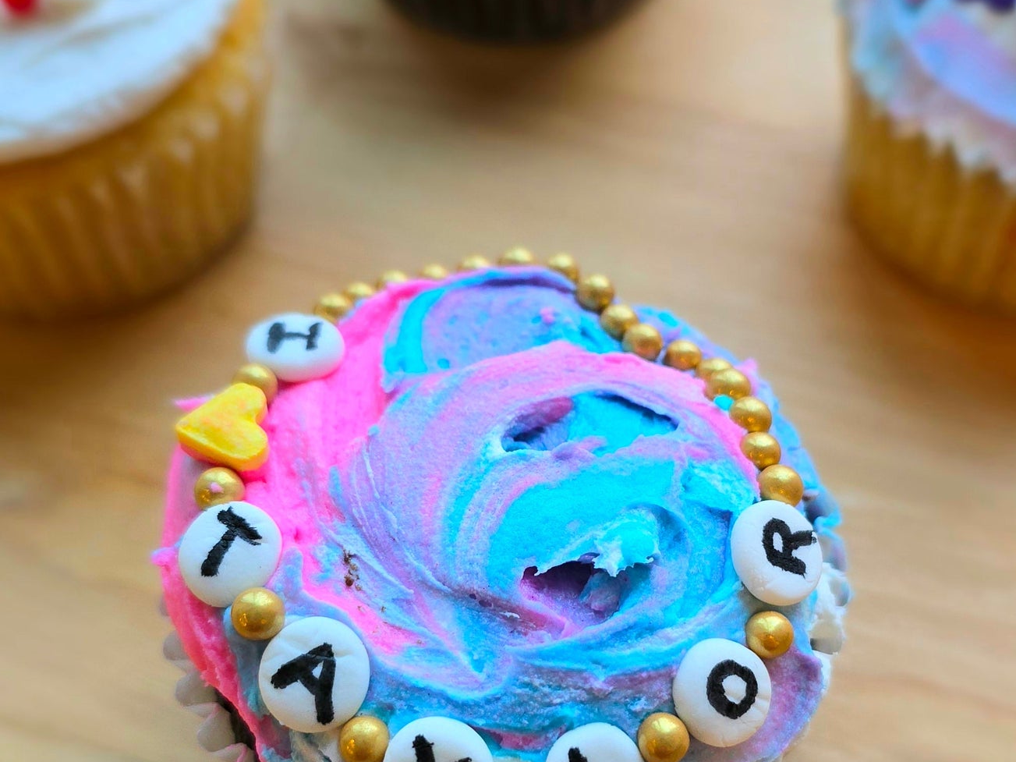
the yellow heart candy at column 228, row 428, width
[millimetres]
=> 11 mm
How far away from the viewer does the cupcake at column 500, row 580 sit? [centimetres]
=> 21.7 cm
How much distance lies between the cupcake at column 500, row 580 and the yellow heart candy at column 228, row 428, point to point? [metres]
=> 0.036 m
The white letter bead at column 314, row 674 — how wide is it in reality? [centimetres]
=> 1.2 cm
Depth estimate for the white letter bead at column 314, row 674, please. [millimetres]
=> 210 mm
